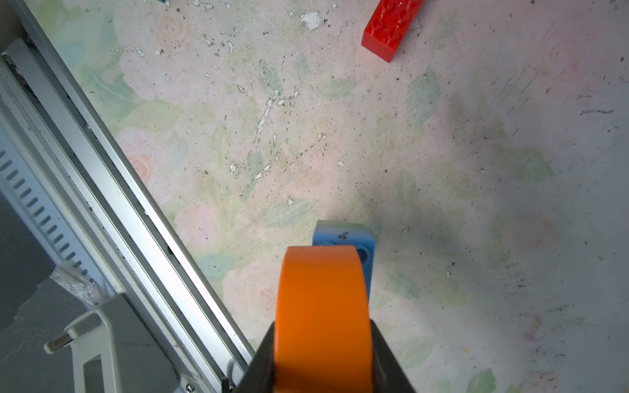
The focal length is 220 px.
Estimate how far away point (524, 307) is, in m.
0.228
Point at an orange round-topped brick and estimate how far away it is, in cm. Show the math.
Pixel: (322, 351)
Opposite edges: (276, 319), (369, 319)
Apparent size = 369 - 276 = 93 px
True size: about 3.1 cm
Depth = focal length * true size / apparent size = 220 * 3.1 / 93 = 7.3 cm
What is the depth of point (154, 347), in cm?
24.3
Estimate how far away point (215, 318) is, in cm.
24.5
